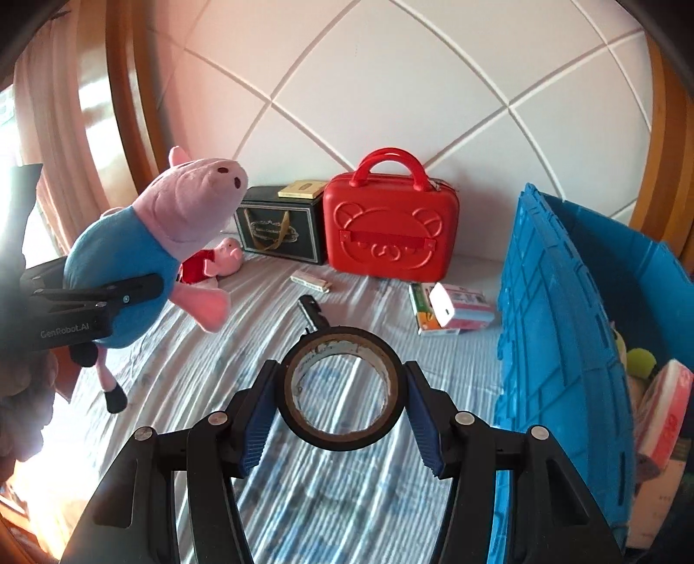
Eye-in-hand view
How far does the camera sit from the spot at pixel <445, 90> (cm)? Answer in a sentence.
The distance between the lens and the spot at pixel <445, 90> is 43.0 cm.

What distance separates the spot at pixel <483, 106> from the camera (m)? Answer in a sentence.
The distance from the camera to the spot at pixel <483, 106> is 0.423 m.

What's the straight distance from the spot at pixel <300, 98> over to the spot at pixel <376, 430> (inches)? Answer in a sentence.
From the spot at pixel <300, 98> to the spot at pixel <376, 430> it is 27.9 in.

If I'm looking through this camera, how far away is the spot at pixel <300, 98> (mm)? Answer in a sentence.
The distance from the camera to the spot at pixel <300, 98> is 530 mm.

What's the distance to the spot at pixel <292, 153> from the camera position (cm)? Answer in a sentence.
The spot at pixel <292, 153> is at a depth of 64.6 cm.

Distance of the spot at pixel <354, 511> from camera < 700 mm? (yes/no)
yes

